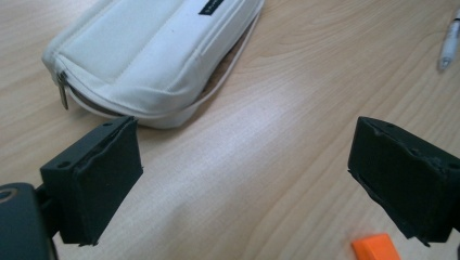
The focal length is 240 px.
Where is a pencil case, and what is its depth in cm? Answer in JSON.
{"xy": [141, 61], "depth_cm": 16.4}
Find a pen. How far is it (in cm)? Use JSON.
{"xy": [446, 56], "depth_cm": 25.2}
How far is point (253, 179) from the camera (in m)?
0.175
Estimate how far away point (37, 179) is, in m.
0.157
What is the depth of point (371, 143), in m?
0.083
